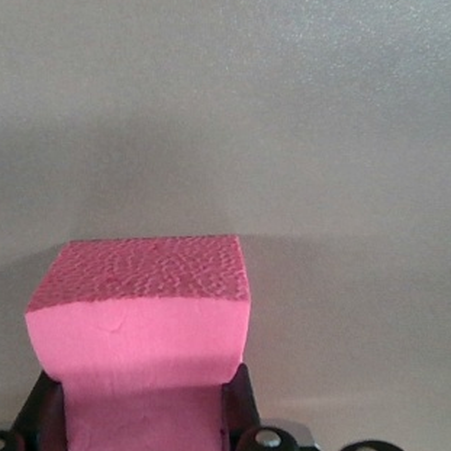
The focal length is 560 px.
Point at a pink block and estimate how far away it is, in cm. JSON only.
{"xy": [138, 322], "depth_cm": 13.6}
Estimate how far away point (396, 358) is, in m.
0.20
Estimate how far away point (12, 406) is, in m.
0.20
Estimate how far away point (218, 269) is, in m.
0.15
